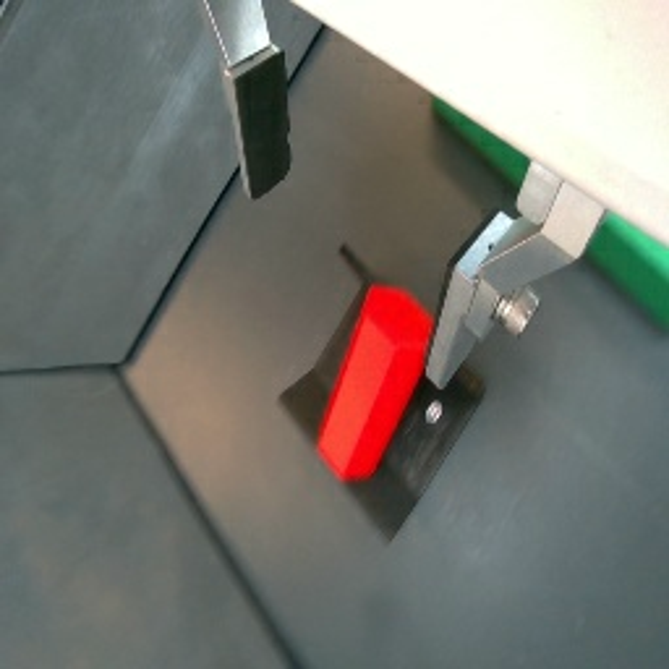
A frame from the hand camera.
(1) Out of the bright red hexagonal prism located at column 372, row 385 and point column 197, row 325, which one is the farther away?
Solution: point column 197, row 325
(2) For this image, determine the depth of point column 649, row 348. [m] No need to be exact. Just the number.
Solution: 0.28
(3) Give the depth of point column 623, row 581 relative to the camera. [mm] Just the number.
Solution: 269
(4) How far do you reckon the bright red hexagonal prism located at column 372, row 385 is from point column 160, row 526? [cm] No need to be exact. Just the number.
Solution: 23
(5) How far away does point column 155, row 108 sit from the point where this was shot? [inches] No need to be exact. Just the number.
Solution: 15
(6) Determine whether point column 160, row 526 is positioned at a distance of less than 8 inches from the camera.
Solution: No
